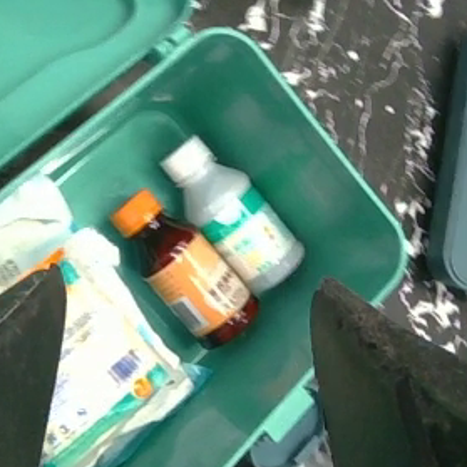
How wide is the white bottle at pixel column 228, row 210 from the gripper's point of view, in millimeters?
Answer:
40
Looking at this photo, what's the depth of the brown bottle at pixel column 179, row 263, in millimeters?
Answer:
372
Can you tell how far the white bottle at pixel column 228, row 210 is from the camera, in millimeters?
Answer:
386
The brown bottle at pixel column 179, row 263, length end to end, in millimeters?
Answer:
99
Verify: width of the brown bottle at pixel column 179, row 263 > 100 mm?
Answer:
No.
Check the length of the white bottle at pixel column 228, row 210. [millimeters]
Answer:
100
